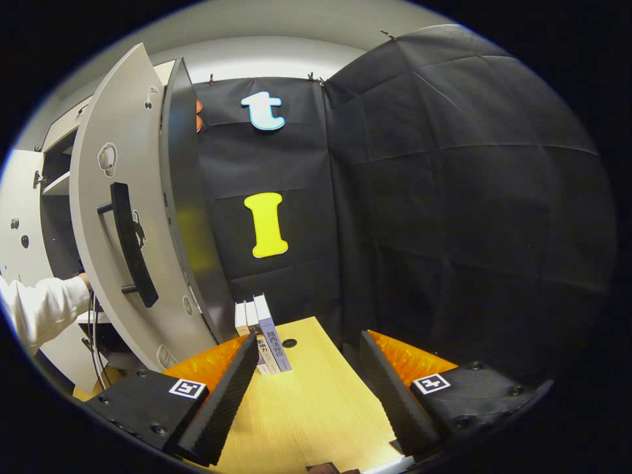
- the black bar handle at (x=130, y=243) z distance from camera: 14.7 cm.
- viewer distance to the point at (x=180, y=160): 39.0 cm.
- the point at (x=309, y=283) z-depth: 107.1 cm.
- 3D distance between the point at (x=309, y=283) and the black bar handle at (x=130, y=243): 97.3 cm.
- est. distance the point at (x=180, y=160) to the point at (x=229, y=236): 52.8 cm.
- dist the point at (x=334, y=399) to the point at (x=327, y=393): 3.6 cm.
